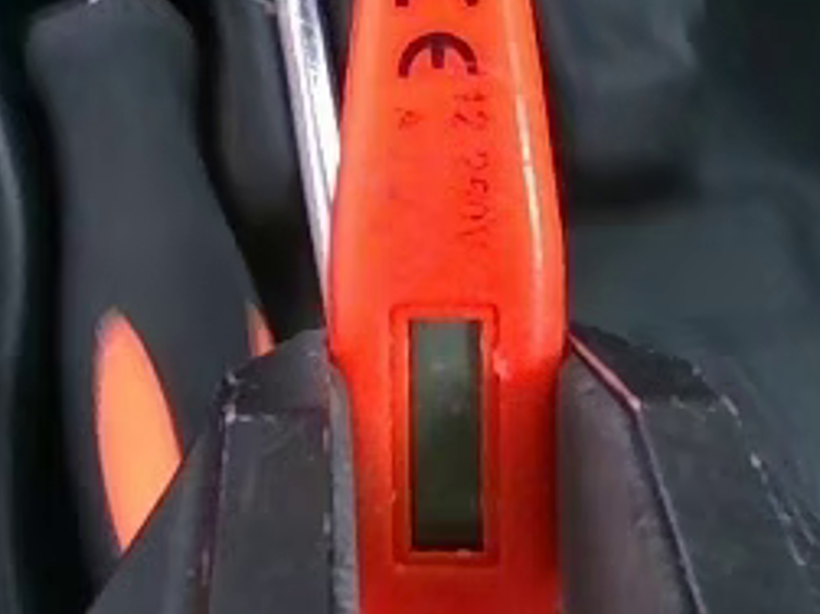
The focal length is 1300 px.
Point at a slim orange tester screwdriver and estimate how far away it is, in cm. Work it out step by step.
Pixel: (445, 269)
Opposite edges: (328, 290), (566, 290)
Size in pixels = 566 - 328 = 238 px
Physical size: about 1.6 cm
Depth = focal length * physical size / size in pixels = 1300 * 1.6 / 238 = 8.7 cm
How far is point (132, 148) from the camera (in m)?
0.134
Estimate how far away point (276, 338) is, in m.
0.133
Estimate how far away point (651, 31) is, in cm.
14.4
